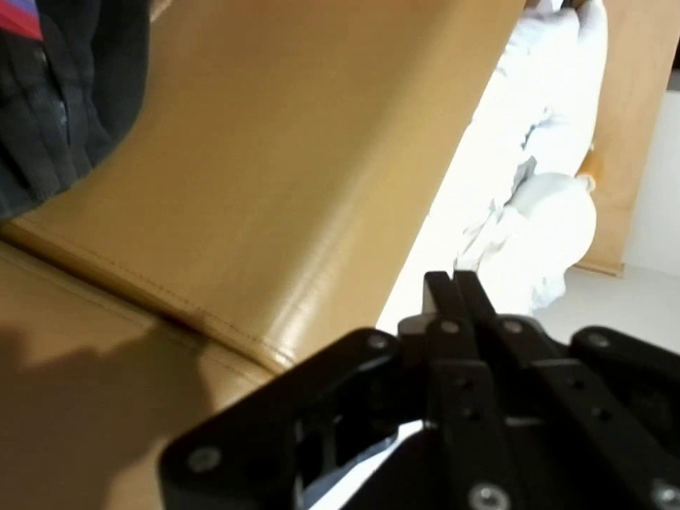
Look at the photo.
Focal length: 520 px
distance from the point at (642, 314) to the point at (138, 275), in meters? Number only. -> 2.288
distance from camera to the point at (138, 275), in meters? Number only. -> 0.349
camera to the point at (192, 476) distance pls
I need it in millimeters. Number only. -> 82
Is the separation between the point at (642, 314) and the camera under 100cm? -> No
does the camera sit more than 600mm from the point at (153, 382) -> No
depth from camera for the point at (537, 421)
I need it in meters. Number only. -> 0.099
